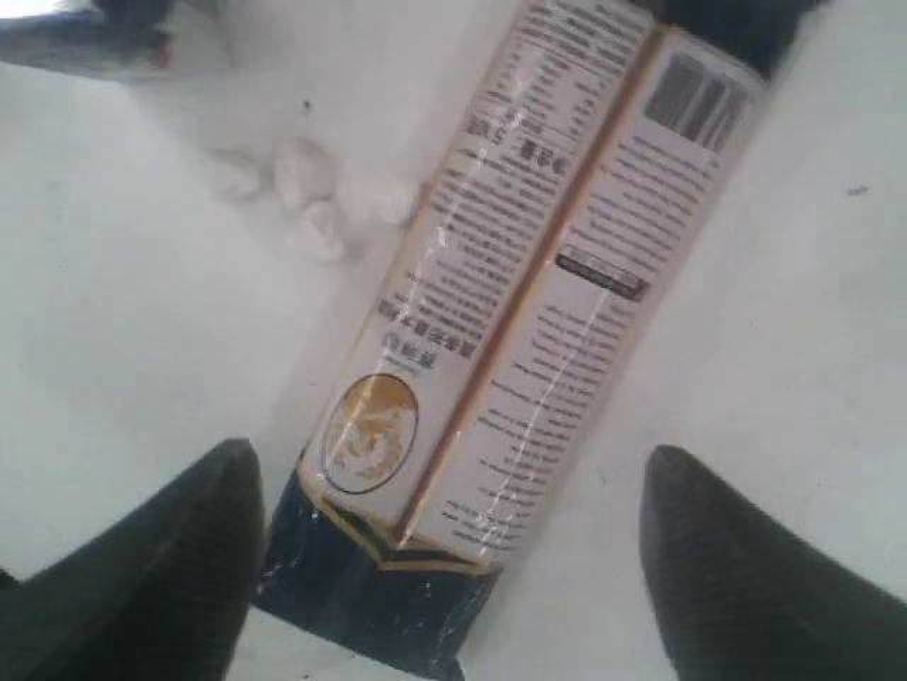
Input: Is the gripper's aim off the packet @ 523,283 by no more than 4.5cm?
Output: Yes.
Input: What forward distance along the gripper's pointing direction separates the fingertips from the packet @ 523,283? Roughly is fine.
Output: Looks like 12cm.
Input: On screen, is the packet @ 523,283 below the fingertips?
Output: No.
